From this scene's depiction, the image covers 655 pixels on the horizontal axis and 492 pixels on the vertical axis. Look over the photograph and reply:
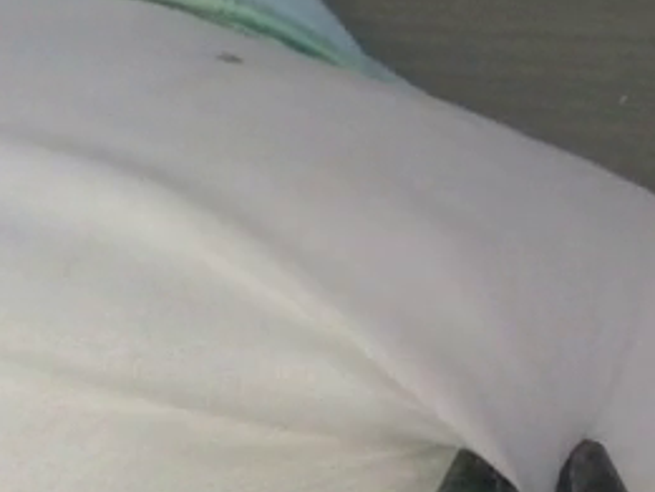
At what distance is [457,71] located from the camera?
51.6 centimetres

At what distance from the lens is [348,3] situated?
546mm

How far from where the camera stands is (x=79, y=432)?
6.98 inches

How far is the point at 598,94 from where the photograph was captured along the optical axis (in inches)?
19.38

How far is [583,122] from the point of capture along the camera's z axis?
489mm

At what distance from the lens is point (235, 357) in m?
0.170

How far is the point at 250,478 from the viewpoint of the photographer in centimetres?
16.6

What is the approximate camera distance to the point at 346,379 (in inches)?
6.38

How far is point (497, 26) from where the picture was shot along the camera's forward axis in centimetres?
52.0
